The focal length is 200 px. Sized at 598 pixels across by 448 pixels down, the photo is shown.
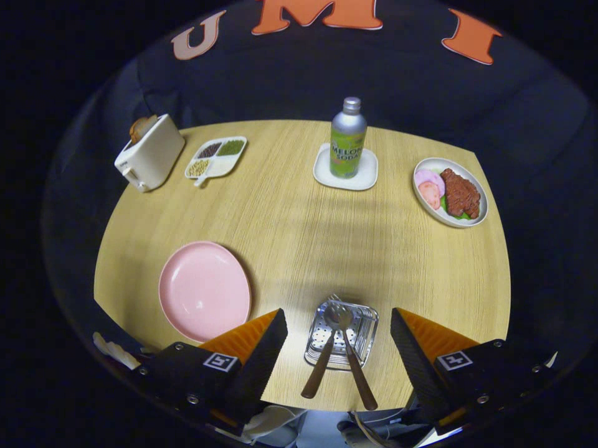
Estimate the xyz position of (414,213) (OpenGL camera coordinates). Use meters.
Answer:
(0.222, 0.027, -0.351)

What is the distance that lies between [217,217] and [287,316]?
257 mm

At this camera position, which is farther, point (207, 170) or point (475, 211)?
point (207, 170)

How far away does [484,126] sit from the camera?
34.4 cm

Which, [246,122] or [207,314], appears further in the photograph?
[246,122]

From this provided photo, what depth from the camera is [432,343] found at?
0.233 ft

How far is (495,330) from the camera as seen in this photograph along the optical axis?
19.7cm

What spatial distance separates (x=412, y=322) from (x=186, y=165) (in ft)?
2.04

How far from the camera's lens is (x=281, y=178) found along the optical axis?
16.93 inches

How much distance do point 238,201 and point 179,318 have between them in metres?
0.29

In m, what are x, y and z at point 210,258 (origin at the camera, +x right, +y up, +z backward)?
(-0.166, -0.069, -0.348)

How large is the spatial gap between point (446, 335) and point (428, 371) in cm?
3.7

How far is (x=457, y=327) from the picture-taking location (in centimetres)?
22.8

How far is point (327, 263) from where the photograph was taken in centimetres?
32.8

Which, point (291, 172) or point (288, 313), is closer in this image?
point (288, 313)

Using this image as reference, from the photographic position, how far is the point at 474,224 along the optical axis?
0.941 ft

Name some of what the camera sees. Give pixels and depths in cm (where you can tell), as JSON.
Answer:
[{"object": "metal bottle", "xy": [347, 137], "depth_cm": 29.4}, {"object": "wire holder", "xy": [365, 329]}, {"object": "divided tray", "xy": [216, 157], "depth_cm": 46.6}, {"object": "pink plate", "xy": [204, 292], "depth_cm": 32.2}, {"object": "worktop", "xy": [309, 236], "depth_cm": 35.6}, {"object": "food plate", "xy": [450, 193], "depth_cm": 33.3}]

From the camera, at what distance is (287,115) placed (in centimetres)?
59.0
